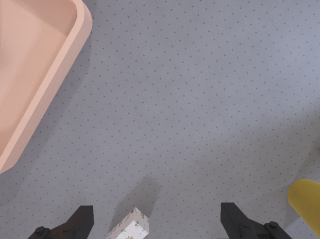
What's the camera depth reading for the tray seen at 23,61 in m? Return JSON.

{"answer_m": 0.266}

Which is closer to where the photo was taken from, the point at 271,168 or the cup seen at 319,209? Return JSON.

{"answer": "cup seen at 319,209"}

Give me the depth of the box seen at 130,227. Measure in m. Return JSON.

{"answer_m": 0.277}

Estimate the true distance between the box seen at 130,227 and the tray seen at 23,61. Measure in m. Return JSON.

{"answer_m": 0.264}

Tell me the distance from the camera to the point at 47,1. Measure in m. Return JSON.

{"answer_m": 0.256}

